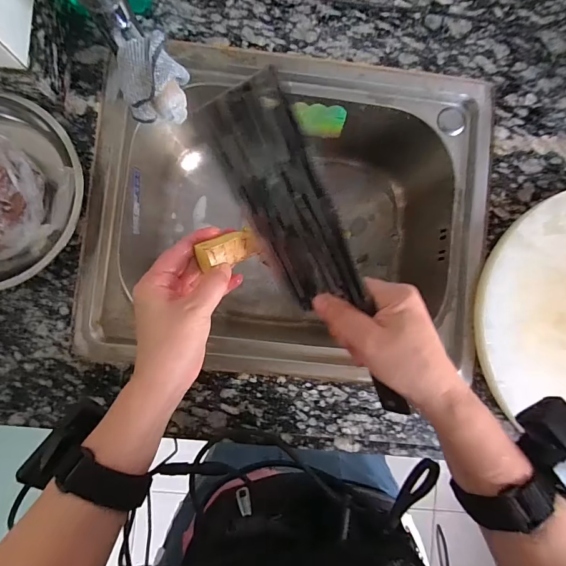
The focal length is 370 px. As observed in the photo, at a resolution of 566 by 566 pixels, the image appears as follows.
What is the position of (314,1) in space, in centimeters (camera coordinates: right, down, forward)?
(4.2, -37.8, 49.7)

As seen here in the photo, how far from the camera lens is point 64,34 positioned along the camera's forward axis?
46.4 centimetres

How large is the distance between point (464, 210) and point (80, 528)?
1.733ft

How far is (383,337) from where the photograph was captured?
256 mm

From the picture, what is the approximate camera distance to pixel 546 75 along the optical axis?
20.04 inches

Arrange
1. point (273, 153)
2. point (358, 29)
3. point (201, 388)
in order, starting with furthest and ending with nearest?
1. point (358, 29)
2. point (201, 388)
3. point (273, 153)

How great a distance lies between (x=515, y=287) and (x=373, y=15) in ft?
1.333

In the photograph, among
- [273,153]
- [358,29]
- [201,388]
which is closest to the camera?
[273,153]

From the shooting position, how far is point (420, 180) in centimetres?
56.6

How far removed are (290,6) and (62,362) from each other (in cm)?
54.4

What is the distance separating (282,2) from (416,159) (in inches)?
11.16

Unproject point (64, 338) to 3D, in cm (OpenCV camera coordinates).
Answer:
(-26.6, 6.7, 45.0)

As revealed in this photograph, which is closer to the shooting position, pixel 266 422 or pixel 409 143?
pixel 266 422

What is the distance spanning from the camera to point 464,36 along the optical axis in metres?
0.508

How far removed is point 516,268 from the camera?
0.459m

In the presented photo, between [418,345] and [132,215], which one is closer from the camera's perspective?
[418,345]

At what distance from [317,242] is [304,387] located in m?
0.248

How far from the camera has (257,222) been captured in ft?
0.941

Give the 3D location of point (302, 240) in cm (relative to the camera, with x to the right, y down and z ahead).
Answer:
(1.5, -3.1, 27.6)

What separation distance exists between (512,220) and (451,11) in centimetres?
29.5

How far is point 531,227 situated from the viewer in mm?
470

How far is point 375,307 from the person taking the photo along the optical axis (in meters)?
0.274

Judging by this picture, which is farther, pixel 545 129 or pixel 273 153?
pixel 545 129
